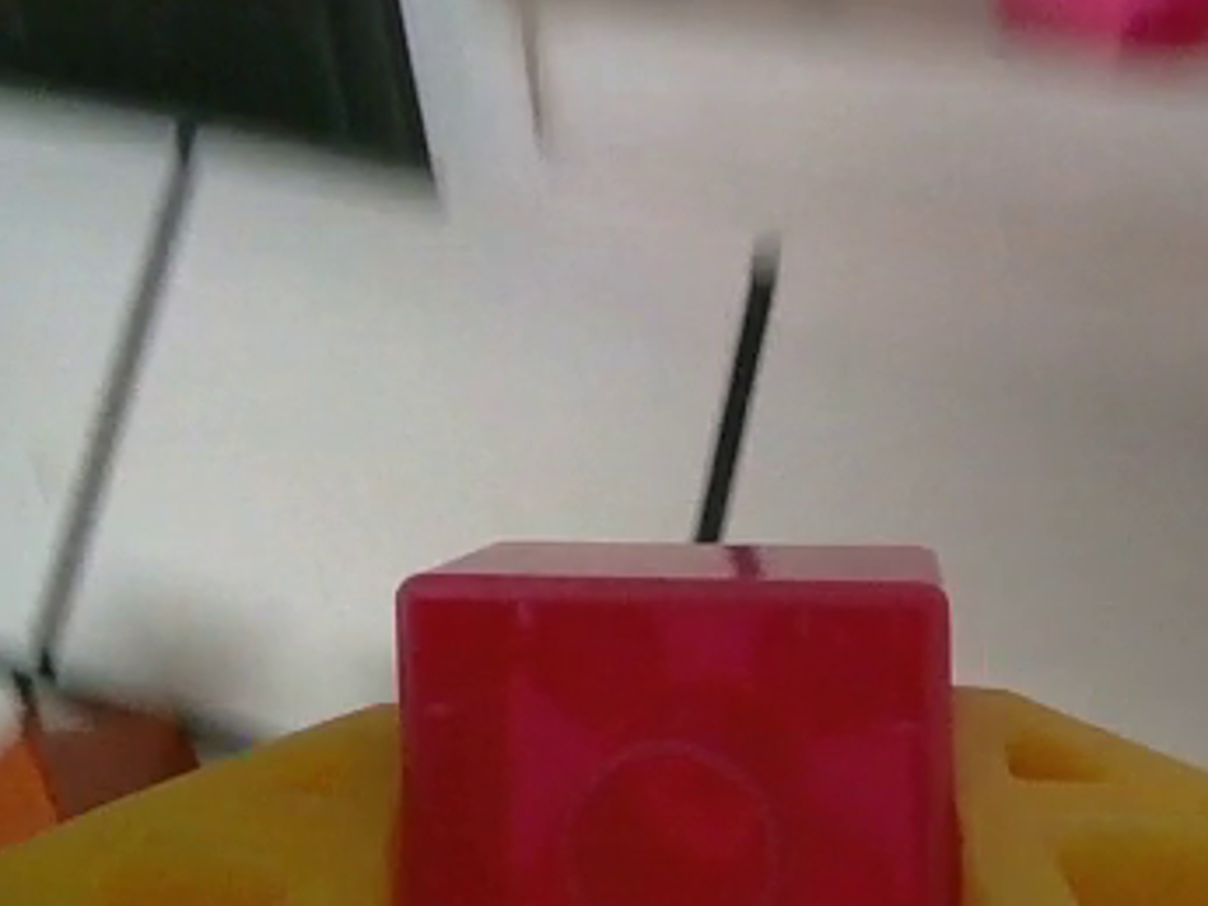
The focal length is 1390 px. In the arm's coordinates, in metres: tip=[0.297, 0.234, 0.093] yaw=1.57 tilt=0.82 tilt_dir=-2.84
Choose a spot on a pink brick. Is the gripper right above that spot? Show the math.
Pink brick: at (677, 820)
Spot straight below the gripper: (673, 780)
Gap right in the image: about 0.007 m
Gap up in the image: about -0.001 m
Image right, in the arm's axes = (cos(yaw), sin(yaw)) = (cos(1.57), sin(1.57)) = (0.001, 1.000)
Image up, in the arm's axes = (-sin(yaw), cos(yaw)) = (-1.000, 0.001)
Move = gap right * image right + gap up * image up = 0.007 * (0.001, 1.000) + (-0.001) * (-1.000, 0.001) = (0.001, 0.007) m
Goal = tip + move = (0.297, 0.234) + (0.001, 0.007) = (0.298, 0.241) m
Distance to move = sqrt(0.001^2 + 0.007^2) = 0.007 m
Lined up (within 0.02 m)? 0.007 < 0.02, so yes
